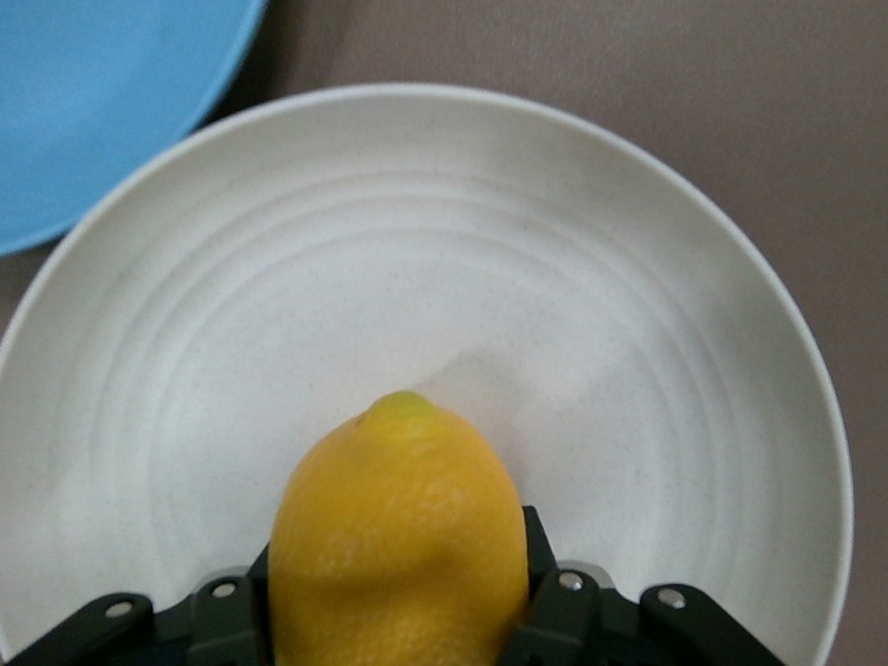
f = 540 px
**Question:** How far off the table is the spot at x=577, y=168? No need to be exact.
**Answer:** About 19 millimetres

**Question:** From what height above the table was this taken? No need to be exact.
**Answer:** About 152 millimetres

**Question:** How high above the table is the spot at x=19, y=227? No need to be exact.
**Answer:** About 18 millimetres

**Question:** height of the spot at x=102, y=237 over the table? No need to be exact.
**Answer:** About 27 millimetres

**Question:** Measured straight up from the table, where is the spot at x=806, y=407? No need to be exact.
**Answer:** About 20 millimetres

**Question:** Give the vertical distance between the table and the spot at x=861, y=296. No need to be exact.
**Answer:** About 0 millimetres

